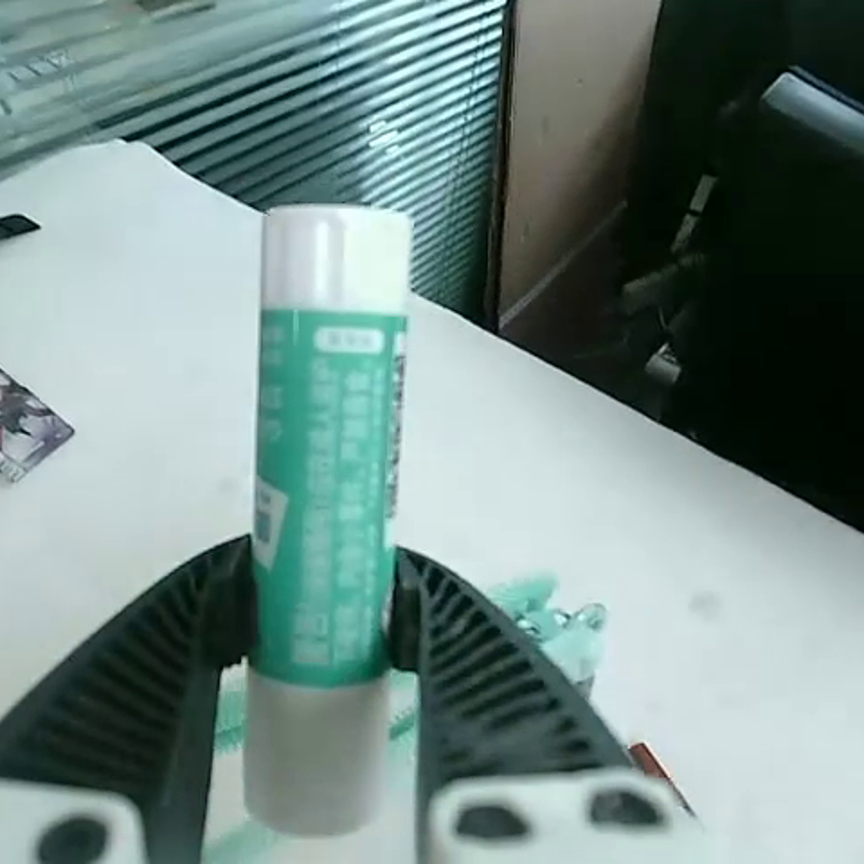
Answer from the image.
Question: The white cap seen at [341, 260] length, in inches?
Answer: That's around 0.9 inches.

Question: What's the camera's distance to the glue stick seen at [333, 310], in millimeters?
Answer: The glue stick seen at [333, 310] sits about 119 millimeters away.

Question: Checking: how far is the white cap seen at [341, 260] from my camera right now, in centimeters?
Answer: Roughly 11.8 centimeters from the viewpoint.

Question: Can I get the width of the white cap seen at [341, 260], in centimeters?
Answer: 1.5 centimeters or so.

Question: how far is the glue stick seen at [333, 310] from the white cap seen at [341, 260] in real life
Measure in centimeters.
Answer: Around 0.7 centimeters.

